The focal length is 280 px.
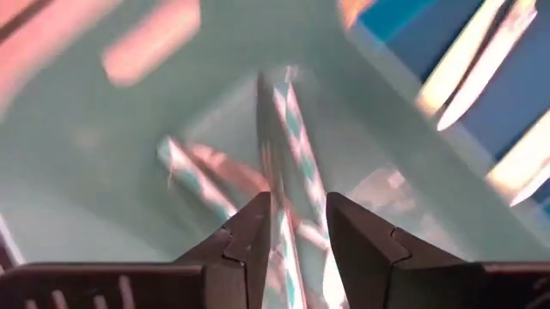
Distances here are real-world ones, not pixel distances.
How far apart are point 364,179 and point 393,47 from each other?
0.11m

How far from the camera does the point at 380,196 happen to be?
0.21 meters

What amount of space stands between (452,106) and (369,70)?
0.222ft

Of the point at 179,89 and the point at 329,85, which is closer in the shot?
the point at 179,89

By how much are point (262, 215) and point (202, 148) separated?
0.15 meters

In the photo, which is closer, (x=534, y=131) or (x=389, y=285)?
(x=389, y=285)

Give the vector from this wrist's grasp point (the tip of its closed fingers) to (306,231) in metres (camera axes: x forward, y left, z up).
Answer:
(0.096, -0.012, -0.036)

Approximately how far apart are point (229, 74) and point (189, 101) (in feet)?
0.12

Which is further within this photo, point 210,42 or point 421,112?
point 421,112

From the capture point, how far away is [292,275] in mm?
201

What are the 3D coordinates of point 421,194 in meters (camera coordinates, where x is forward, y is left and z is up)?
(0.204, -0.107, -0.028)

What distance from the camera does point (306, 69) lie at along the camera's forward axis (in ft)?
0.73

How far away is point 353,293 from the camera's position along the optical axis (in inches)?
3.17

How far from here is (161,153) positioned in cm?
20.6

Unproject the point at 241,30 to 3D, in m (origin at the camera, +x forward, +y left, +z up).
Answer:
(0.194, 0.025, 0.088)

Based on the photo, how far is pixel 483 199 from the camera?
199 millimetres

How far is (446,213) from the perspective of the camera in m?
0.20

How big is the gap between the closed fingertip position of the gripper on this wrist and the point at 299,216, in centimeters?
10.2

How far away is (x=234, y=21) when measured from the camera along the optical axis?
0.19 metres

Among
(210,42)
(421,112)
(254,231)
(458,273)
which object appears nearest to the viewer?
(458,273)

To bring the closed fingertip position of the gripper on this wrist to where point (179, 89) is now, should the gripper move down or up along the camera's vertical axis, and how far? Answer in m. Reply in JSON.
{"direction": "up", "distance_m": 0.066}

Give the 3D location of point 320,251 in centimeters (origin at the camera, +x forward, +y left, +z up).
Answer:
(20.4, -3.2, -6.9)

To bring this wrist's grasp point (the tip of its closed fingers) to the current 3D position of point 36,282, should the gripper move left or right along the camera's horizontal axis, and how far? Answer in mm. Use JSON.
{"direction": "left", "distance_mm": 40}

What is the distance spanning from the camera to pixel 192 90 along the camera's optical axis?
7.81 inches

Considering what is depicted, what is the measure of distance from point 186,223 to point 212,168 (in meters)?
0.04

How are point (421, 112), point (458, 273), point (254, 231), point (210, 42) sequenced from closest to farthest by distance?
point (458, 273) < point (254, 231) < point (210, 42) < point (421, 112)

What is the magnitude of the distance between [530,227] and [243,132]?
0.22 meters
